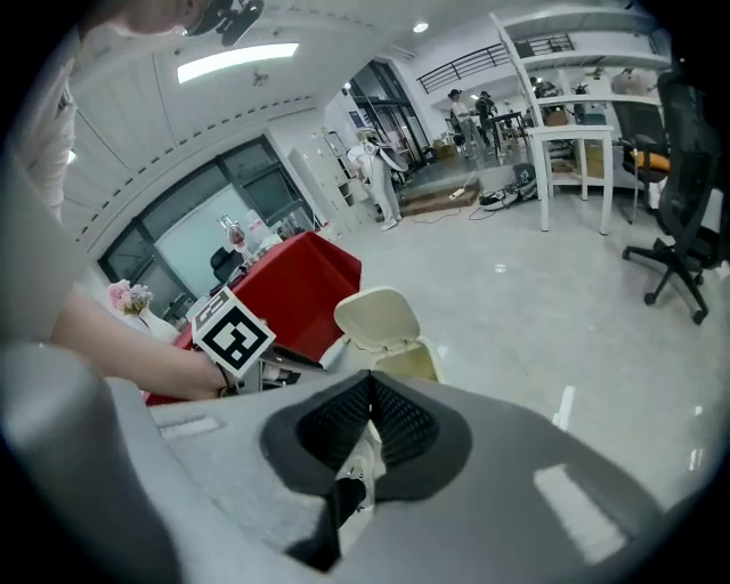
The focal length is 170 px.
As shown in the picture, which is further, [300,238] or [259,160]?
[259,160]

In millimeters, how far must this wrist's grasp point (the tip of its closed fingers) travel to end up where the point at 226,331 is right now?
148

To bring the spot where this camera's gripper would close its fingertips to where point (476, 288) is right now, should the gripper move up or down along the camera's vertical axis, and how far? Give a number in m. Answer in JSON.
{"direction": "up", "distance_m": 0.048}

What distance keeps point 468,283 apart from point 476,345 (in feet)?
1.51

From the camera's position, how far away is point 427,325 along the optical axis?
982 mm

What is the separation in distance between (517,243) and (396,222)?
1.83m

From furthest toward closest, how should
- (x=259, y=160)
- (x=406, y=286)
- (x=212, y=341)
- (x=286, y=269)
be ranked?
(x=259, y=160) > (x=406, y=286) > (x=286, y=269) > (x=212, y=341)

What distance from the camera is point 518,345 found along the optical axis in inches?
24.77

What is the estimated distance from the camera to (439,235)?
1707 millimetres

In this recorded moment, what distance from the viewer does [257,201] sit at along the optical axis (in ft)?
8.35

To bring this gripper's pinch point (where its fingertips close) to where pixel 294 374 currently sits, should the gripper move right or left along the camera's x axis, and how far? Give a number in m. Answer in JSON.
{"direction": "left", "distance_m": 0.097}

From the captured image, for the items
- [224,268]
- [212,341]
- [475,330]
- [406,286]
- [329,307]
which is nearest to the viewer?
[212,341]

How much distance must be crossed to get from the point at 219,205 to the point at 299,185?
1435 millimetres

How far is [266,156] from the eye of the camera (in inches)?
96.92

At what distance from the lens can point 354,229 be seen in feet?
9.95

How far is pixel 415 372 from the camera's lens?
51.9cm

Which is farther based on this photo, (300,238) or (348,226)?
(348,226)

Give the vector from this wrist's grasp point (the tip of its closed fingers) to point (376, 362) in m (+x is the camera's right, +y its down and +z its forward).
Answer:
(0.029, 0.178, 0.400)

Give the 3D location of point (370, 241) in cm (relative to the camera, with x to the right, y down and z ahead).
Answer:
(0.4, -68.4, 251.7)

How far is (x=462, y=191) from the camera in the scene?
2.02 meters

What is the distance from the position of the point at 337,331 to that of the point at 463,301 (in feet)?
2.73

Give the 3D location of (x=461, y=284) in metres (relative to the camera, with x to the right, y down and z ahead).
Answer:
(0.613, -0.018, 1.081)

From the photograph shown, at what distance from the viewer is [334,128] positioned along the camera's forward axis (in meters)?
2.53

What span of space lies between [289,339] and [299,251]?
0.21 metres

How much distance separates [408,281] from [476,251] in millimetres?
602

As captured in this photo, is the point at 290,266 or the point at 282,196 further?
the point at 282,196

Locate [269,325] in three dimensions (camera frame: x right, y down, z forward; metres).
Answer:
(-0.226, 0.087, 0.354)
